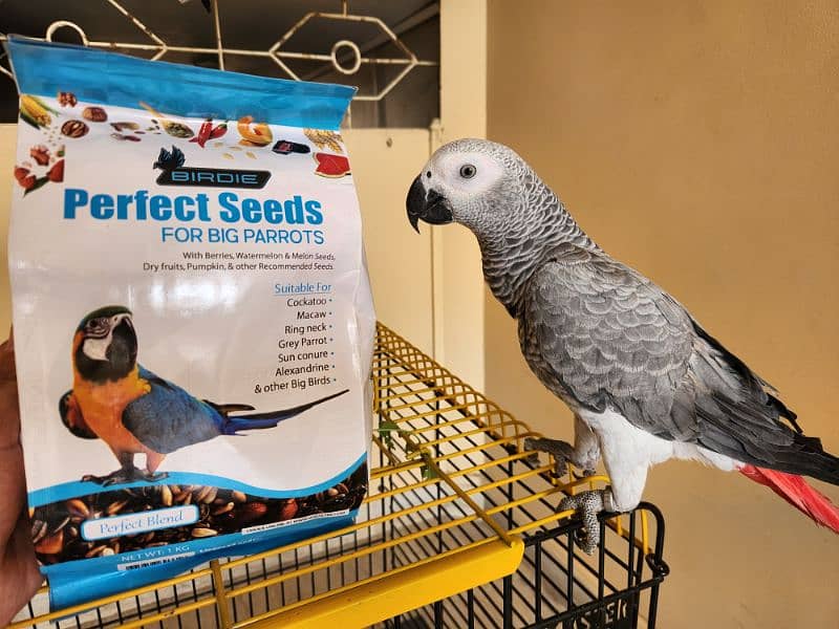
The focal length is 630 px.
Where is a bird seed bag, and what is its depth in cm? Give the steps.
Position in the image: (184, 315)
Edge pixels: (167, 63), (192, 562)
Span in pixels = sqrt((192 - 167)^2 + (562 - 63)^2) = 500 px
Actual span: about 25.0 cm
Depth = focal length * actual span / span in pixels = 630 * 25.0 / 500 = 31.5 cm
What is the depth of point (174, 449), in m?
0.309
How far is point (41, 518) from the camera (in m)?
0.290
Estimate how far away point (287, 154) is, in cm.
35.1
